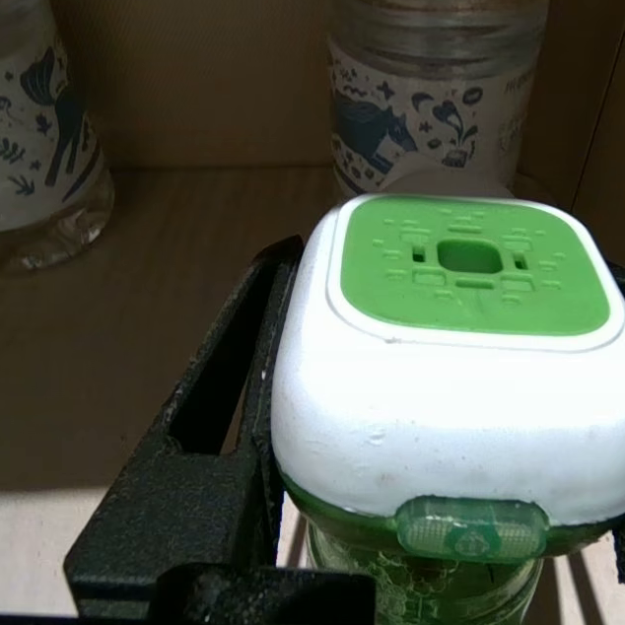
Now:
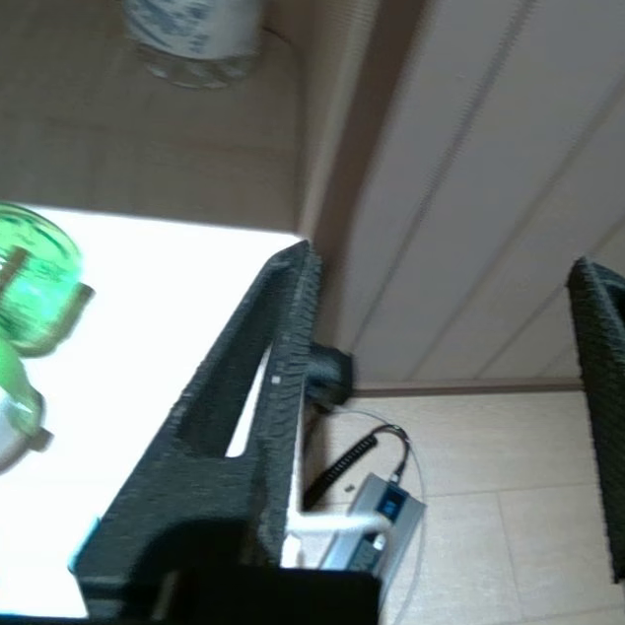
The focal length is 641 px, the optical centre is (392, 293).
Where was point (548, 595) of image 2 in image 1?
out of view
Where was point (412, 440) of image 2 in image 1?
out of view
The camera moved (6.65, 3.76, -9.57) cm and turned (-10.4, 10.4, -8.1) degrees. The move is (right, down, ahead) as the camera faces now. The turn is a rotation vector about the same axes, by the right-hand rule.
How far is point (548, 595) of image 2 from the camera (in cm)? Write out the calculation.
In image 1: out of view, so can't triangulate
Depth ~ 99.6 cm
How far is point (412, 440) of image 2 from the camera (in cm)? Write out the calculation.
In image 1: out of view, so can't triangulate
Depth ~ 107.9 cm
